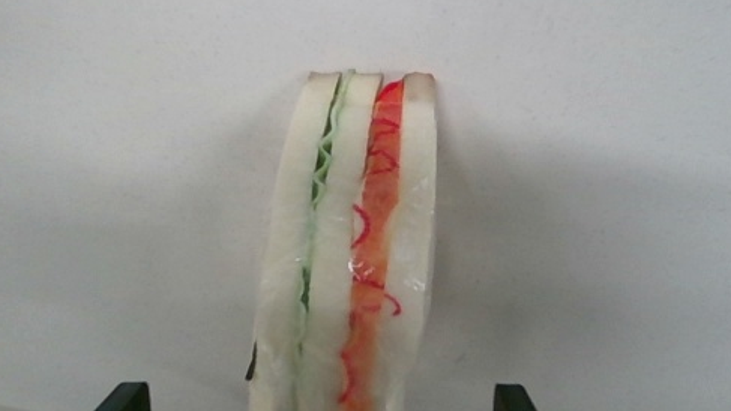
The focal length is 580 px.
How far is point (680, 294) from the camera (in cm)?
23.2
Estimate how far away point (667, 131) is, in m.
0.214
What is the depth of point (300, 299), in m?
0.159
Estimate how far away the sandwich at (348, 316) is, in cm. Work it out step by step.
Real size: about 4.6 cm
Opposite edges: (257, 307), (424, 324)
Size in pixels = sqrt((424 - 257)^2 + (324 - 307)^2) = 168 px
Depth = focal length * real size / size in pixels = 580 * 4.6 / 168 = 15.9 cm
